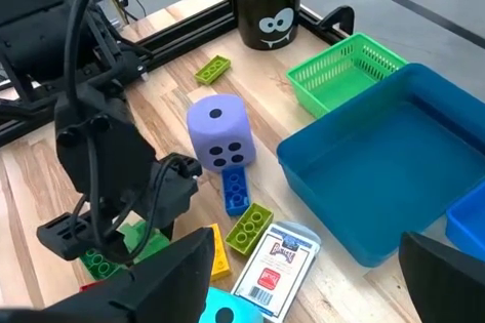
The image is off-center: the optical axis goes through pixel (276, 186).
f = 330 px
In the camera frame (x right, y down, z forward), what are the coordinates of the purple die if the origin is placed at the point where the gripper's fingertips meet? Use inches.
[-3.4, -4.1, 12.7]
